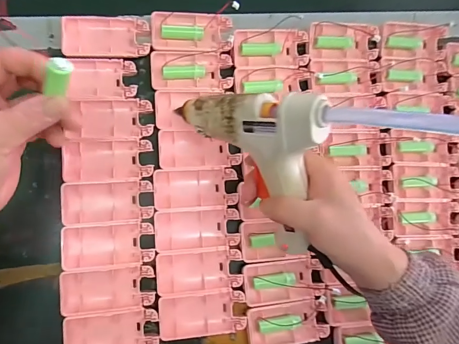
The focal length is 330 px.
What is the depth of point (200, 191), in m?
0.361
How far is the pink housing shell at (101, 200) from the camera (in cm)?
35.2
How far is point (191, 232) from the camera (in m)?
0.357
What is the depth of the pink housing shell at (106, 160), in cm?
35.7
